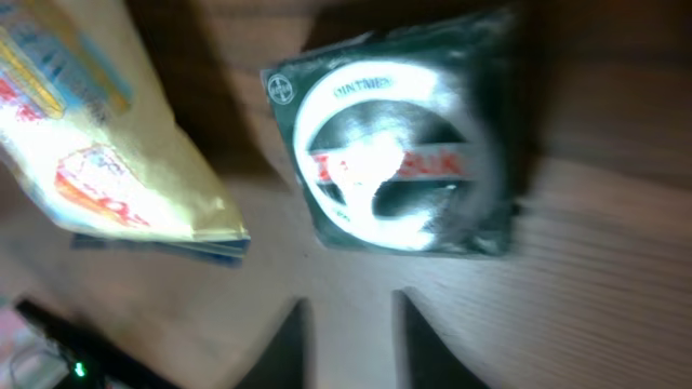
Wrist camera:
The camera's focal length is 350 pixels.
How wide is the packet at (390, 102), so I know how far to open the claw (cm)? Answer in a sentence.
The width across the packet at (390, 102) works out to 6.4 centimetres.

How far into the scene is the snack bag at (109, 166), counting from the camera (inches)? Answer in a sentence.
In camera coordinates, the snack bag at (109, 166) has a depth of 4.7 inches.

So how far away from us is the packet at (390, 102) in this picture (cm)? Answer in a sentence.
The packet at (390, 102) sits 8.8 centimetres from the camera.

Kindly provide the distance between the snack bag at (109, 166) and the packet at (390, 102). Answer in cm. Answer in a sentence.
As the crow flies, the snack bag at (109, 166) to the packet at (390, 102) is 9.8 centimetres.

